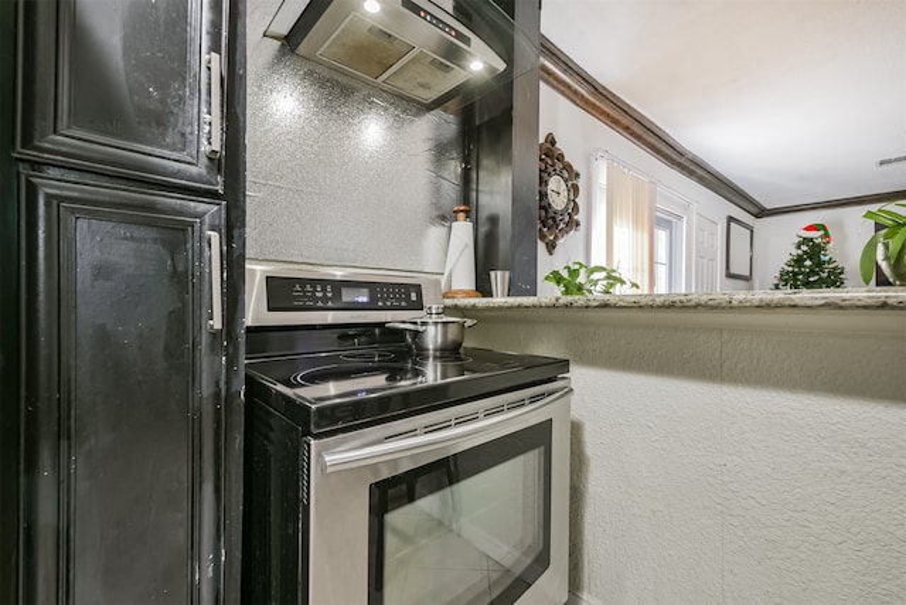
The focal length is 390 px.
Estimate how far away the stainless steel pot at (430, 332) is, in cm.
103.3
